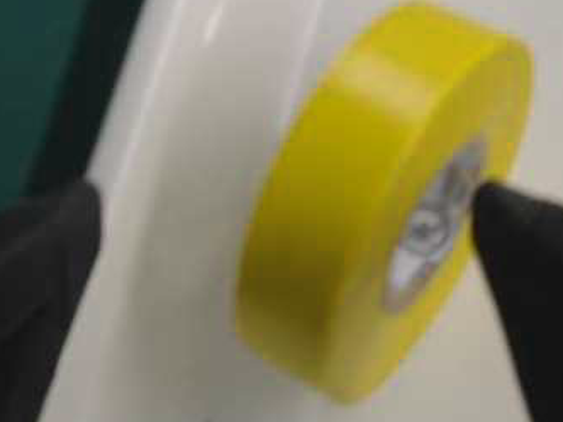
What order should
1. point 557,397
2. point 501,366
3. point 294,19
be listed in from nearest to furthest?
point 557,397 < point 501,366 < point 294,19

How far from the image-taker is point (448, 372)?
0.224m

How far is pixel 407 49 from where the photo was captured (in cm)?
16.2

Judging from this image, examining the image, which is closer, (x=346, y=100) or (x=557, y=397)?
(x=557, y=397)

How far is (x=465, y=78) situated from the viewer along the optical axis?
159 millimetres

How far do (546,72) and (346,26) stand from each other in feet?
0.152

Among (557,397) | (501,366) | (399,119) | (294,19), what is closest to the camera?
(557,397)

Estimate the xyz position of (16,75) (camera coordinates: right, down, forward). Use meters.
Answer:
(-0.066, -0.034, 0.265)

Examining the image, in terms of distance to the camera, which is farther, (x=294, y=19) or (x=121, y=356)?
(x=294, y=19)

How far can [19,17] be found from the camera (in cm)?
26.9

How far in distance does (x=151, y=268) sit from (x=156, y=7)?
0.054 m

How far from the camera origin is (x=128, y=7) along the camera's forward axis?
0.865 feet

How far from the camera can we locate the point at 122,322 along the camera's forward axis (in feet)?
0.728

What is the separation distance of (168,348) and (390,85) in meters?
0.098

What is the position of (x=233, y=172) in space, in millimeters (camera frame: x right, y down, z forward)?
(-11, -9, 239)

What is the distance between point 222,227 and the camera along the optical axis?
0.784 feet

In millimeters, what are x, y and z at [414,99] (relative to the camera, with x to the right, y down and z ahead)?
(19, -16, 156)

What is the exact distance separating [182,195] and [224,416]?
1.88 inches

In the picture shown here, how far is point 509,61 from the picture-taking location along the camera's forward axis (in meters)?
0.174

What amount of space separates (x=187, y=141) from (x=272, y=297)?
72mm

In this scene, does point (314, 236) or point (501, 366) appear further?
point (501, 366)

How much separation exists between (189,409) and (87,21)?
9.9 centimetres

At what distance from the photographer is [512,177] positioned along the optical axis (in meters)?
0.232
